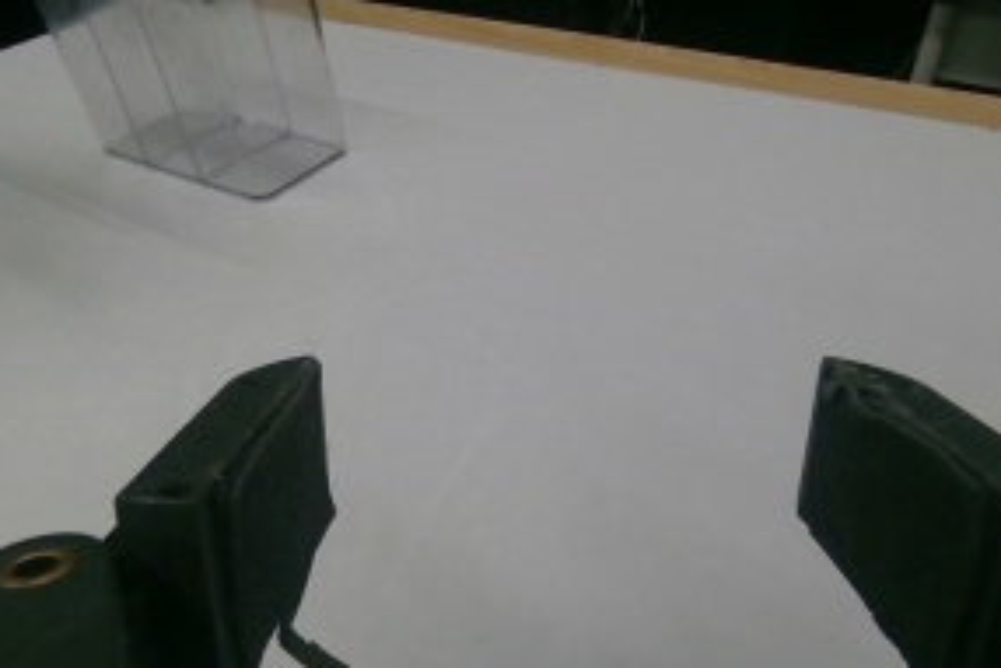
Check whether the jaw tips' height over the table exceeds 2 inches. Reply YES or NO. YES
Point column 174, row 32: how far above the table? Approx. 2.8 inches
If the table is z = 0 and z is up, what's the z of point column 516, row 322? Approx. 0.0 inches
